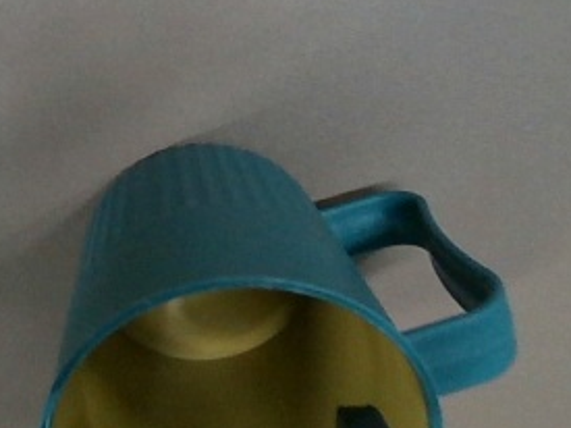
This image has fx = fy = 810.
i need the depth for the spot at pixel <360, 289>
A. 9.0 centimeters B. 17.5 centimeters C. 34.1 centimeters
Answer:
B
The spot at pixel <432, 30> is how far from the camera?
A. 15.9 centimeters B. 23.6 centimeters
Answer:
B
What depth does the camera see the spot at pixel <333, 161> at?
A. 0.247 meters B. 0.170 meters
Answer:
A
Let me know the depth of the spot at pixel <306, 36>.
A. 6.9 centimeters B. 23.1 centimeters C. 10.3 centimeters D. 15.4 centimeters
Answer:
B
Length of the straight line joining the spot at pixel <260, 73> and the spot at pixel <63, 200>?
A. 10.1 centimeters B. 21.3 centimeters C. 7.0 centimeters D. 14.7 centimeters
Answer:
C
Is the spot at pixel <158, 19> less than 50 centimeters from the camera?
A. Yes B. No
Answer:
A
